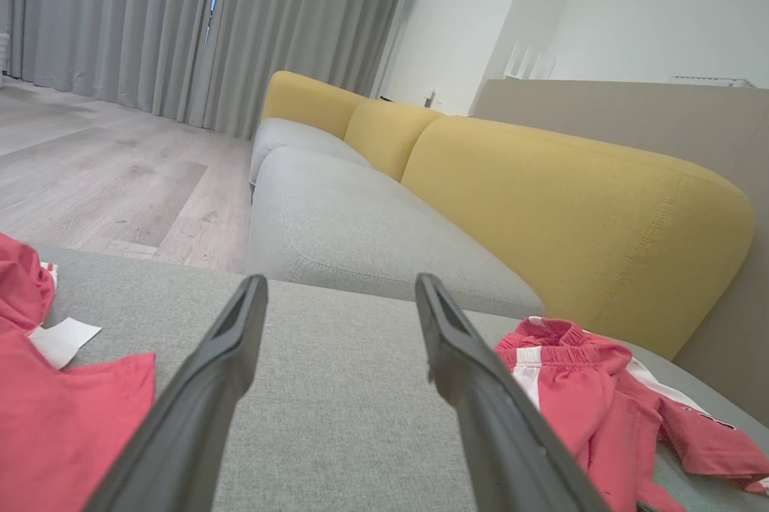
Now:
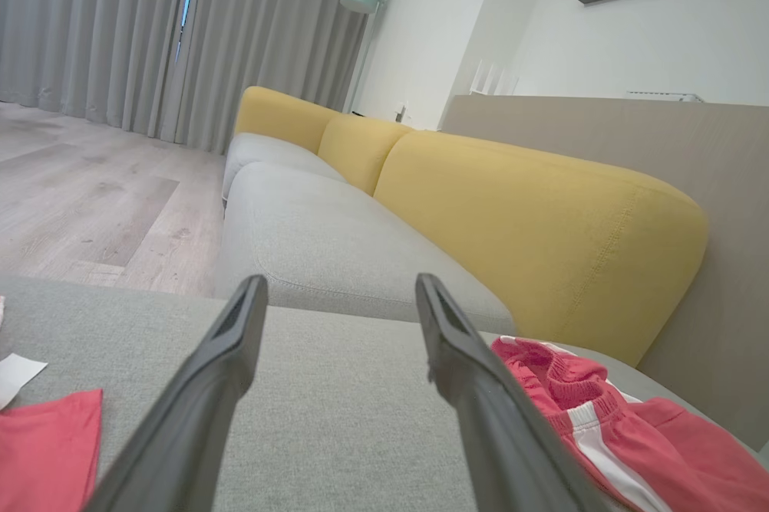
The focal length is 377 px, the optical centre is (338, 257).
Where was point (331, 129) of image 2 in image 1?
[358, 114]
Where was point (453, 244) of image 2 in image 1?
[483, 231]
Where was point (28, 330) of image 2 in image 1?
[80, 297]
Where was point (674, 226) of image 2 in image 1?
[719, 217]
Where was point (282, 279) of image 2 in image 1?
[314, 260]
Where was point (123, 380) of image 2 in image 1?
[172, 346]
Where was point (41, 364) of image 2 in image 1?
[95, 328]
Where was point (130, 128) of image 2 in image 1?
[160, 113]
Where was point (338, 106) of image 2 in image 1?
[366, 91]
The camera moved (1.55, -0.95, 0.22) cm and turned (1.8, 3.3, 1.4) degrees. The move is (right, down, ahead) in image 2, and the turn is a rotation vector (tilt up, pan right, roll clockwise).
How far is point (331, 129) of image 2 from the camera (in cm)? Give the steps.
Match in image 1: (358, 114)
Lens distortion: small
With the camera's turn undone = (358, 114) rotated by (-1.8, -3.3, -1.4) degrees = (333, 127)
Disparity in x = 333 − 331 = 2 px, too small to triangulate
Depth ≈ 251.1 cm
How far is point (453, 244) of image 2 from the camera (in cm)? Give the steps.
Match in image 1: (483, 231)
Lens distortion: small
With the camera's turn undone = (483, 231) rotated by (-1.8, -3.3, -1.4) degrees = (458, 240)
Disparity in x = 458 − 453 = 5 px, too small to triangulate
Depth ≈ 107.8 cm
